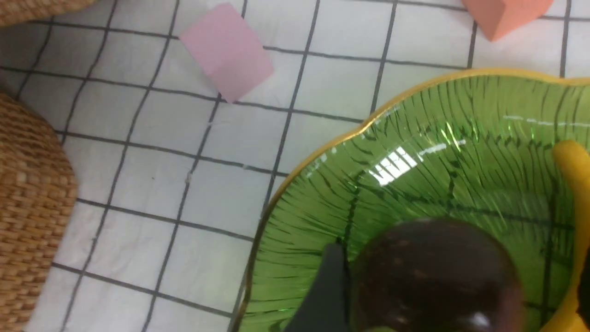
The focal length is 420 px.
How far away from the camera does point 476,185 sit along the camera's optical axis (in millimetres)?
209

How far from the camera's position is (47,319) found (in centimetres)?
23.9

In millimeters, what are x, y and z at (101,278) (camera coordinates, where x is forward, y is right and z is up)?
(243, -117, -61)

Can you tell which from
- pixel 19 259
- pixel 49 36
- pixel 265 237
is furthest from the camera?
pixel 49 36

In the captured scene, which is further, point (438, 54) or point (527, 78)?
point (438, 54)

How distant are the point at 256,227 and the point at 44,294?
0.131 m

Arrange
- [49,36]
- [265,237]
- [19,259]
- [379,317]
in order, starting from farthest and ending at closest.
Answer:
[49,36] > [19,259] > [265,237] > [379,317]

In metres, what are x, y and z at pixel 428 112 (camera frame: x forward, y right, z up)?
(0.201, 0.060, 0.029)

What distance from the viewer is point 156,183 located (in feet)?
0.846

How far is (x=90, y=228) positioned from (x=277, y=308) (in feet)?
0.451

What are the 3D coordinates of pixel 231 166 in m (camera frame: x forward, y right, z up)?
(0.252, -0.044, 0.004)

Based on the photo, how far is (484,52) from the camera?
240 millimetres

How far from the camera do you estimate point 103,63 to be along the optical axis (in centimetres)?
29.8

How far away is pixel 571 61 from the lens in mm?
228

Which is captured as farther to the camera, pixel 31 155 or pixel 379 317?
pixel 31 155

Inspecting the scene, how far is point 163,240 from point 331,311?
0.183m

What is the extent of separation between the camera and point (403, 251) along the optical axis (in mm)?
148

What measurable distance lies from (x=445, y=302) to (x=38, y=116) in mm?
275

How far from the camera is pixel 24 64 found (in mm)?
310

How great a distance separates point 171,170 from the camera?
25.9 centimetres

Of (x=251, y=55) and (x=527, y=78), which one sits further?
(x=251, y=55)

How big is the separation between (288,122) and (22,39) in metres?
0.226

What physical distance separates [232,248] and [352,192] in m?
0.076
